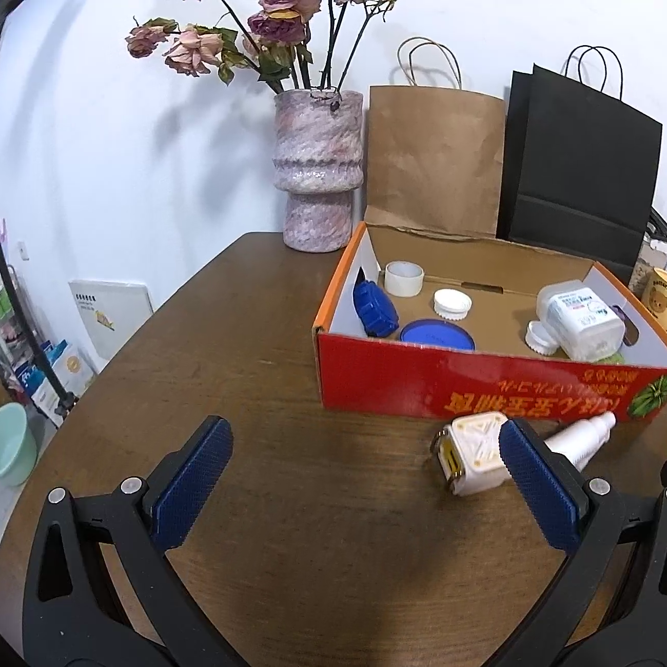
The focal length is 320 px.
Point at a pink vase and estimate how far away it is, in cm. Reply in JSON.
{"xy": [319, 149], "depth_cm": 35.2}
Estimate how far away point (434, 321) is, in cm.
28.7
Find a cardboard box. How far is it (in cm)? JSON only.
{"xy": [388, 376], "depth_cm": 19.2}
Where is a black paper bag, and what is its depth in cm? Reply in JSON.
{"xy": [582, 156], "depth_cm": 31.4}
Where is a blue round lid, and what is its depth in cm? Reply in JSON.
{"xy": [425, 332], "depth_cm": 27.6}
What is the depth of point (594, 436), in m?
0.168
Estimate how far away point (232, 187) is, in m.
0.509
